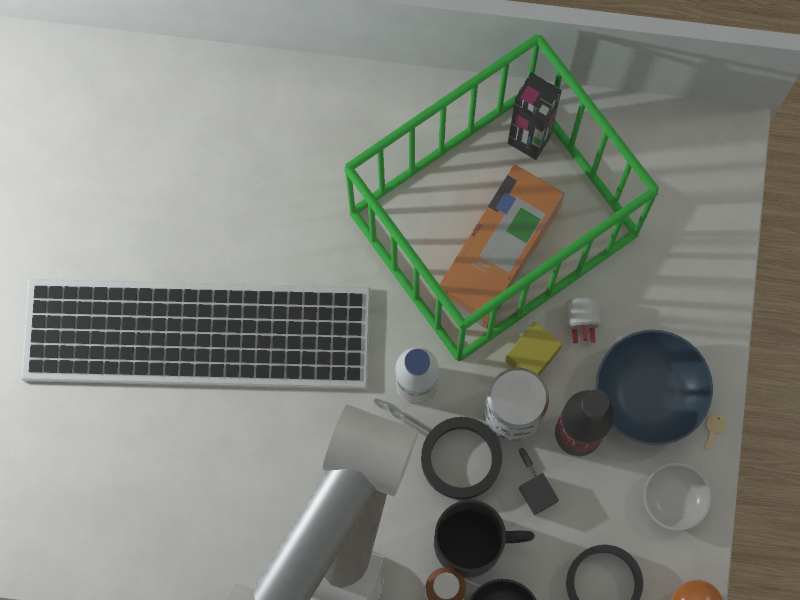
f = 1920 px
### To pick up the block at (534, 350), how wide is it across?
Approx. 0.05 metres

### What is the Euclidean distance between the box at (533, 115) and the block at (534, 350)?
Approx. 0.29 metres

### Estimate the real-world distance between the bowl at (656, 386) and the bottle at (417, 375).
Approx. 0.33 metres

